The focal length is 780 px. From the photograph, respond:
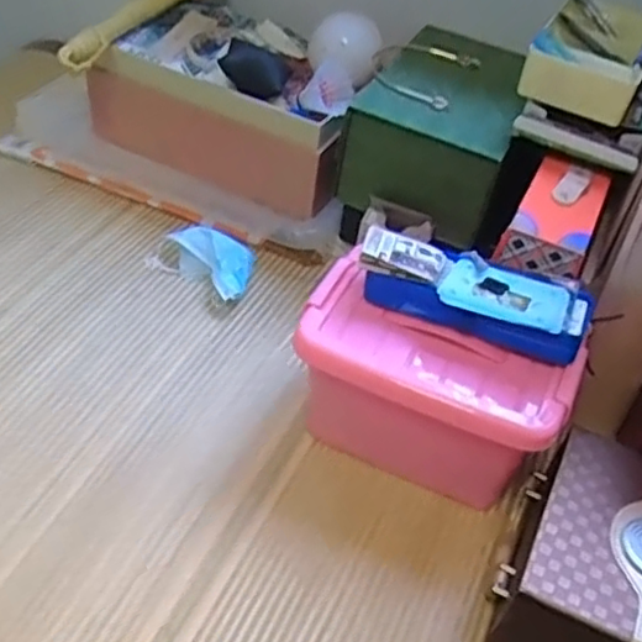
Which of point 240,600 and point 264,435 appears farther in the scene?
point 264,435

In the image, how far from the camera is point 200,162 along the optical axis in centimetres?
105.8

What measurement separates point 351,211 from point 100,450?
0.433 meters

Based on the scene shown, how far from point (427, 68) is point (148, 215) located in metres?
0.414

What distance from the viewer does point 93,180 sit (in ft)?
3.602

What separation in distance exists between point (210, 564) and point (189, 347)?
0.265 m

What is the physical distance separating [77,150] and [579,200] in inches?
27.06

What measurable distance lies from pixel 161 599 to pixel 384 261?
374 mm

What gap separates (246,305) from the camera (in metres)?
0.938

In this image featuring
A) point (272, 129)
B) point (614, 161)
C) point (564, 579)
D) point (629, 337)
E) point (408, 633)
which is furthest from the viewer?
point (272, 129)

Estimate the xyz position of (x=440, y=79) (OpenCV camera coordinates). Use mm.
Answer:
(149, -301, 994)

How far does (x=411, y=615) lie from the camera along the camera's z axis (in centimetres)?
68.5

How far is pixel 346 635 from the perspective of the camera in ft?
2.218

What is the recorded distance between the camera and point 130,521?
2.368 feet

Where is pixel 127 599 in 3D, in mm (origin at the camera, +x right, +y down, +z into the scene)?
(-171, 246, 678)

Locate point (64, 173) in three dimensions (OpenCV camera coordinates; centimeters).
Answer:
(-36.8, -21.1, 112.4)

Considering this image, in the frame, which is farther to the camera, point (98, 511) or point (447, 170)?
point (447, 170)

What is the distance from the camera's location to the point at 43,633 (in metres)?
0.646

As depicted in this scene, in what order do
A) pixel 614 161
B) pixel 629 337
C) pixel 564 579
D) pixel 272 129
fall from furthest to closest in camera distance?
pixel 272 129, pixel 614 161, pixel 629 337, pixel 564 579

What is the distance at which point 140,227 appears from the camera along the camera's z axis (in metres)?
1.043

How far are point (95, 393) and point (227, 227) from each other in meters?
0.314

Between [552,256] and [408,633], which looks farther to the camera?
[552,256]

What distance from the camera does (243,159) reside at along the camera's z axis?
3.412 ft
